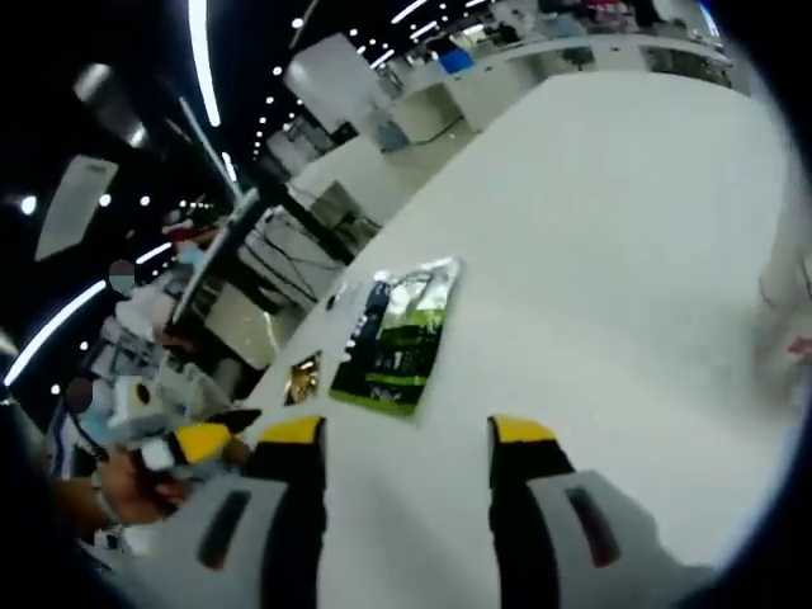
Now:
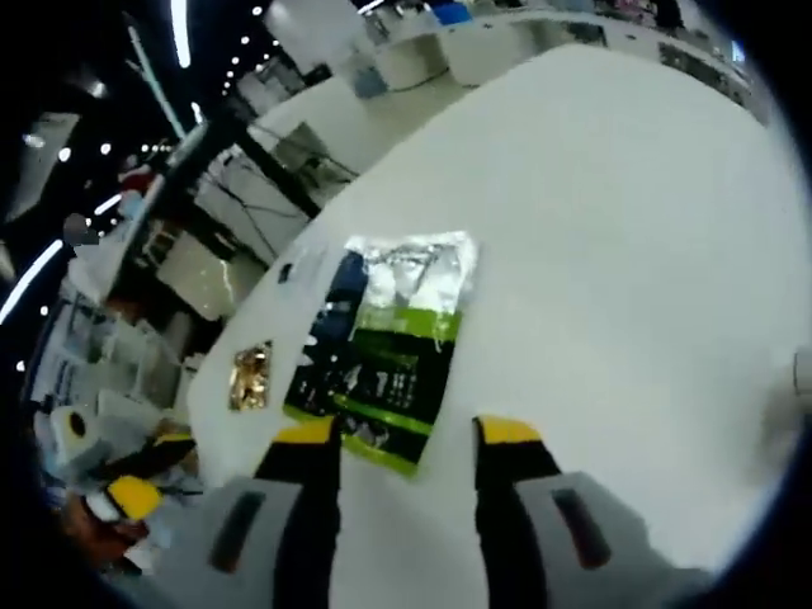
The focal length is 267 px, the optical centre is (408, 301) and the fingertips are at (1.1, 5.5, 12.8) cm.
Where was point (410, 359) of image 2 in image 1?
[416, 341]
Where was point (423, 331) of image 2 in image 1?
[424, 323]
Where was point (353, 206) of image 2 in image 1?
[380, 249]
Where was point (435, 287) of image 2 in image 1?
[433, 295]
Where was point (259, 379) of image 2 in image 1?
[313, 376]
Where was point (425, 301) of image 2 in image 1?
[426, 305]
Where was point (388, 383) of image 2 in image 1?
[402, 359]
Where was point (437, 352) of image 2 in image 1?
[432, 333]
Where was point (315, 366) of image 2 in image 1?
[352, 360]
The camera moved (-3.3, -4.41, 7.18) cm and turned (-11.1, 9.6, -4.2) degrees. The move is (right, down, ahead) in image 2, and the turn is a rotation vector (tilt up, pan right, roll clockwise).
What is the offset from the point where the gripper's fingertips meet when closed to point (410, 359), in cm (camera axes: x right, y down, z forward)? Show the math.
Same point in image 1: (416, 341)
Lens distortion: small
Corrected for the turn = (416, 341) rotated by (11.1, -9.6, 4.2) degrees = (370, 288)
Disparity in y = 288 - 359 = -71 px
Pixels from centre = 288 - 301 = -13 px
Depth = (focal length * move down - pixels from centre * move ahead) / disparity = (267 * (-4.41) - (-13) * 7.18) / (-71) = (-1177.47 - (-93.34)) / (-71) = -1084.13 / (-71) = 15.3 cm
Right of the camera = (x - centre x) * depth / focal length = (410 - 408) * 15.3 / 267 = 0.1 cm
Down from the camera = (y - centre y) * depth / focal length = (359 - 301) * 15.3 / 267 = 3.3 cm
From the fingertips = (right, down, depth) - fingertips = (0.1, 3.3, 15.3) - (1.1, 5.5, 12.8) = (-1.0, -2.2, 2.5) cm
Between the fingers? no
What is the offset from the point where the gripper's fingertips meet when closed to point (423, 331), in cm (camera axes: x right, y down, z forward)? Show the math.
Same point in image 1: (424, 323)
Lens distortion: small
Corrected for the turn = (424, 323) rotated by (11.1, -9.6, 4.2) degrees = (379, 270)
Disparity in y = 270 - 331 = -61 px
Pixels from centre = 270 - 301 = -31 px
Depth = (focal length * move down - pixels from centre * move ahead) / disparity = (267 * (-4.41) - (-31) * 7.18) / (-61) = (-1177.47 - (-222.58)) / (-61) = -954.89 / (-61) = 15.7 cm
Right of the camera = (x - centre x) * depth / focal length = (423 - 408) * 15.7 / 267 = 0.9 cm
Down from the camera = (y - centre y) * depth / focal length = (331 - 301) * 15.7 / 267 = 1.8 cm
From the fingertips = (right, down, depth) - fingertips = (0.9, 1.8, 15.7) - (1.1, 5.5, 12.8) = (-0.2, -3.7, 2.9) cm
Between the fingers? no
